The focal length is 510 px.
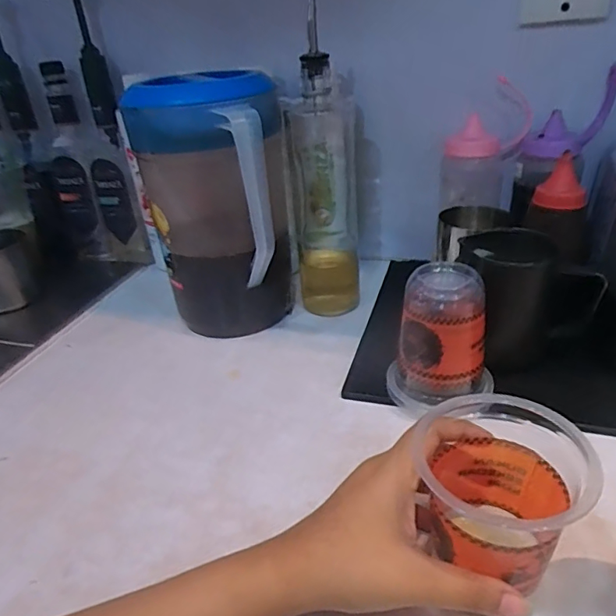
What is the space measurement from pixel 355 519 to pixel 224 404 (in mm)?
230

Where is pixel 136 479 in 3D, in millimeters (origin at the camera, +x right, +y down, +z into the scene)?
(-138, 137, 408)

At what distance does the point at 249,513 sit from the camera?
1.221 feet

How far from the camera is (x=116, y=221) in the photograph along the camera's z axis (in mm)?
744

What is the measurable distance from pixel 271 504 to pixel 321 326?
0.252m

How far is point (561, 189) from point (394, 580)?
15.52 inches

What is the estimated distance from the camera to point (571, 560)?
32.0cm

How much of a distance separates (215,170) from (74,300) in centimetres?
33.5

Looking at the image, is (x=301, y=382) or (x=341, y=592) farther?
(x=301, y=382)

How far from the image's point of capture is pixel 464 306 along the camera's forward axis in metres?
0.408

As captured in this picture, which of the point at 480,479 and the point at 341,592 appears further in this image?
the point at 480,479

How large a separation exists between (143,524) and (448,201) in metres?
0.456

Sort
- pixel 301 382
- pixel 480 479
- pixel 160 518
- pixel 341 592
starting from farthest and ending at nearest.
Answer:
pixel 301 382 → pixel 160 518 → pixel 480 479 → pixel 341 592

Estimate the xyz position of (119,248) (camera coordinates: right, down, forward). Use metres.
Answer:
(-0.304, -0.096, 0.819)

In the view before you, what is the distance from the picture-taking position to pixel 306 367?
514mm

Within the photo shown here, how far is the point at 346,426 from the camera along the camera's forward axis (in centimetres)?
44.6

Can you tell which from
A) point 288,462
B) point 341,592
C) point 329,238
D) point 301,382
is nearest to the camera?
point 341,592

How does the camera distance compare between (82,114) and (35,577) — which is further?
(82,114)

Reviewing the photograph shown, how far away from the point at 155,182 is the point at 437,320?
314 mm

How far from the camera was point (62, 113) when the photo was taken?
724 millimetres

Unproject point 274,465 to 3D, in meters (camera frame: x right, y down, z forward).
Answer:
(-0.027, 0.127, 0.409)

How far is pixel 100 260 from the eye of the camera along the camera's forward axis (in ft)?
2.628

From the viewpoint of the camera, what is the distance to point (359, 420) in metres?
0.449
